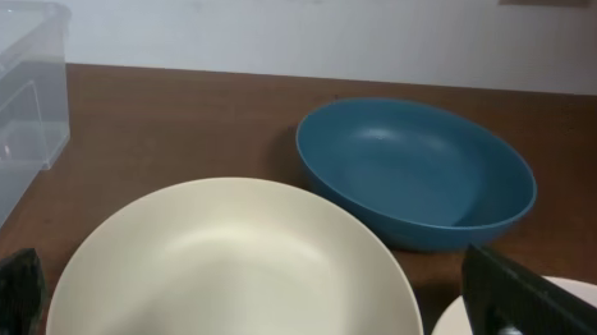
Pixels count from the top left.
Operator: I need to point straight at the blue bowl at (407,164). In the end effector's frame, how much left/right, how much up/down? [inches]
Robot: In the end effector's frame, pointing the fingers straight at the blue bowl at (407,164) calls for a shift of 6.7 in right and 6.0 in down.
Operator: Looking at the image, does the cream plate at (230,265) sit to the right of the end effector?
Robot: nope
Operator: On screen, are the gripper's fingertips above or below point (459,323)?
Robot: In the camera image, the gripper's fingertips are above point (459,323).
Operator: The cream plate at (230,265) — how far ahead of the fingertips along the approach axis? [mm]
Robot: About 164 mm.
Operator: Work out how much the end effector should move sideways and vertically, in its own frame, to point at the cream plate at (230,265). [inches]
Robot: Move the gripper 0.4 in left and 6.2 in down.
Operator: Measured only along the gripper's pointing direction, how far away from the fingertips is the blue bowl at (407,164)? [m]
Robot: 0.305 m or so.
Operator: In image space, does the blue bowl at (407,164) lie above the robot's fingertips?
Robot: Yep.
